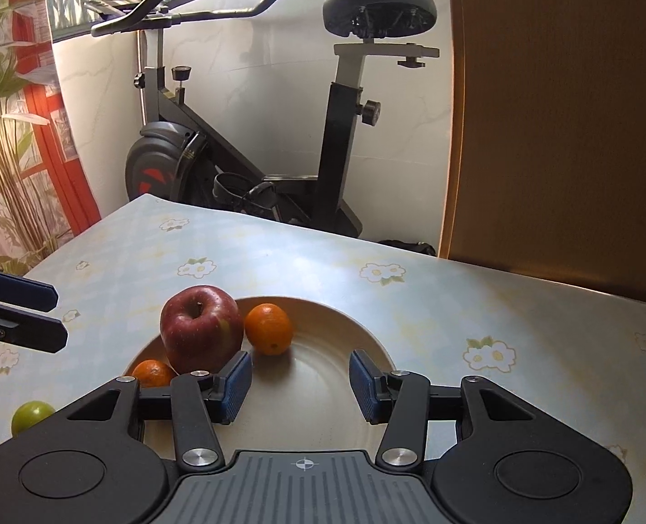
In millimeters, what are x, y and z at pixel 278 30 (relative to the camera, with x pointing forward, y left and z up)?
(846, 122, 703)

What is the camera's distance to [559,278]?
0.325 metres

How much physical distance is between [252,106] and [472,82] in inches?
36.44

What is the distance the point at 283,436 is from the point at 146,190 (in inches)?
42.47

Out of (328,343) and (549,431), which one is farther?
(328,343)

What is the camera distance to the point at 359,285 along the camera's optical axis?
0.321 metres

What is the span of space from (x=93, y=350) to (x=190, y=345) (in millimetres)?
149

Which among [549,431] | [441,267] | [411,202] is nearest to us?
[549,431]

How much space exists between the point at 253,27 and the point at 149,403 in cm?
111.7

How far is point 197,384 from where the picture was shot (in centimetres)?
8.9

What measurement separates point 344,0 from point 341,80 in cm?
20.2

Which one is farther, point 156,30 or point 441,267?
point 156,30

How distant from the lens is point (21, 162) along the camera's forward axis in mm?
535

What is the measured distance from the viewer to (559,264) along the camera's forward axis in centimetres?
31.9

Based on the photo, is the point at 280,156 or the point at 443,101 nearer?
the point at 443,101

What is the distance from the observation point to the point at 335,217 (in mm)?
805

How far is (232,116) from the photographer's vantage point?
1087 millimetres

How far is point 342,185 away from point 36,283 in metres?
0.671

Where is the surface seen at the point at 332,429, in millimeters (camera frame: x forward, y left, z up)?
(193, -7, -104)

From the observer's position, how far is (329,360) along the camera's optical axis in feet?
0.779

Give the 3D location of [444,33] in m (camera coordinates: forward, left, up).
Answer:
(0.679, -0.318, 0.584)

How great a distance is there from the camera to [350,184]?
3.460 feet

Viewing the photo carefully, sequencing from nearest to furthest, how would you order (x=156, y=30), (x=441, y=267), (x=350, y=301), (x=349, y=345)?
(x=349, y=345)
(x=350, y=301)
(x=441, y=267)
(x=156, y=30)
